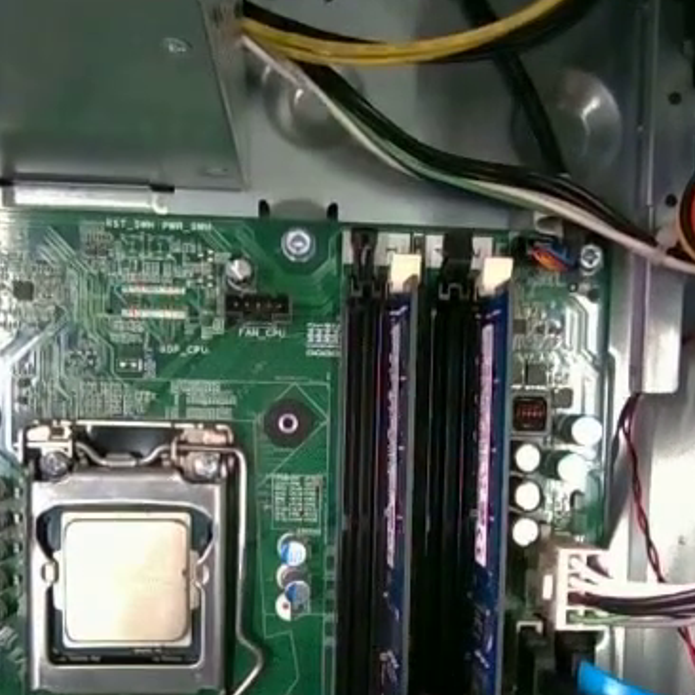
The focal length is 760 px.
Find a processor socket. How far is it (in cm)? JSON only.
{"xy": [122, 595], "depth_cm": 17.9}
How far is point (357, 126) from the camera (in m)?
0.17
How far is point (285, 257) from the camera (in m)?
0.18
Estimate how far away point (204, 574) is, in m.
0.18
